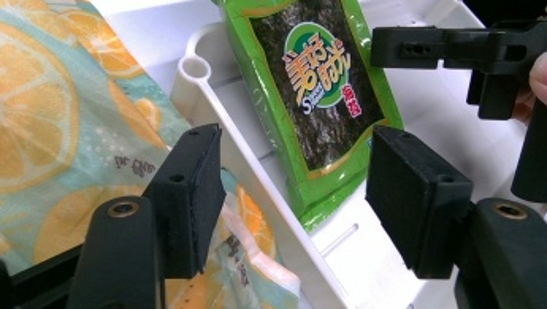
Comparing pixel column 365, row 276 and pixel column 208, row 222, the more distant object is pixel column 365, row 276.
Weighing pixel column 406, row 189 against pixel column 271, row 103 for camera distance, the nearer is pixel column 406, row 189.
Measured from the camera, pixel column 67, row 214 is 0.104 m away.
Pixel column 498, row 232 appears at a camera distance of 0.064 m.
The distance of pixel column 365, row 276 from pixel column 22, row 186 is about 0.172 m.
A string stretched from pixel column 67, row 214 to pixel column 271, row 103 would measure 0.103 m.
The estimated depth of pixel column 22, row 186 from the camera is 0.098 m.
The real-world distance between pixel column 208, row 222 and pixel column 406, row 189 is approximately 0.051 m.
